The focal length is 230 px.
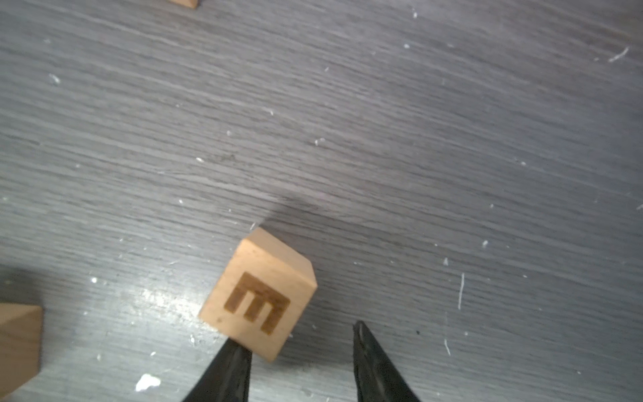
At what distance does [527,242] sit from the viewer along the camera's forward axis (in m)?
0.110

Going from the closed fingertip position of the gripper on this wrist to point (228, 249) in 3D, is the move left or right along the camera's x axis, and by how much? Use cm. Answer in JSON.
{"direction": "left", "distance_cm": 3.9}

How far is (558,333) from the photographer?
111 millimetres

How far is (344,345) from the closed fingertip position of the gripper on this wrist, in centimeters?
2.2

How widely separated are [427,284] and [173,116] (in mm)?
137

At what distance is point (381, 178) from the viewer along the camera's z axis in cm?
10.5

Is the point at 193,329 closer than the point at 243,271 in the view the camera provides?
No

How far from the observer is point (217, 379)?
0.064 metres

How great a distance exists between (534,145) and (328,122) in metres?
0.101

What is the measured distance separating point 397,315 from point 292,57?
0.122 metres

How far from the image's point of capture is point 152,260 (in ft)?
0.330

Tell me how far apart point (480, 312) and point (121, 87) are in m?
0.192

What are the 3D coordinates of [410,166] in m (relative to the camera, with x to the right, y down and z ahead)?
(0.046, -0.016, 0.106)

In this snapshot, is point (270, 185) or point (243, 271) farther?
point (270, 185)

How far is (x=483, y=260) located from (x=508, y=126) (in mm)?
61

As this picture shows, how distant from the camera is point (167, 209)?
0.101 metres

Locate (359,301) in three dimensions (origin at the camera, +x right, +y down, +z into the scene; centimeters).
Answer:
(2.2, 4.3, 10.6)

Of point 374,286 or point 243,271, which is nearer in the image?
point 243,271

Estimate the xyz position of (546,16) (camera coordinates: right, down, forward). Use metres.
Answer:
(0.112, -0.083, 0.108)

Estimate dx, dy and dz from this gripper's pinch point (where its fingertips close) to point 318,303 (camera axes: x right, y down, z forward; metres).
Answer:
(0.002, -0.007, 0.010)

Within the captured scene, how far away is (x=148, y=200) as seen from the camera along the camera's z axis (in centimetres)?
10.0

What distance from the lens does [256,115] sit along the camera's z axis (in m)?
0.102

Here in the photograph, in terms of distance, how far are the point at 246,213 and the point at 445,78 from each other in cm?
11.0

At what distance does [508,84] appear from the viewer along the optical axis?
10.8 centimetres

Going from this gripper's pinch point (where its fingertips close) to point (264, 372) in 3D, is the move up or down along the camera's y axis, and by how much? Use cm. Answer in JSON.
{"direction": "down", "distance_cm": 2.3}
